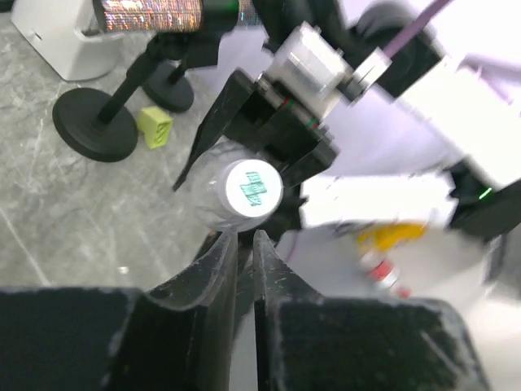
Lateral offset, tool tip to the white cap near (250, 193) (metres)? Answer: Right 0.001 meters.
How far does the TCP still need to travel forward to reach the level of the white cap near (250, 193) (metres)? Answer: Around 0.020 meters.
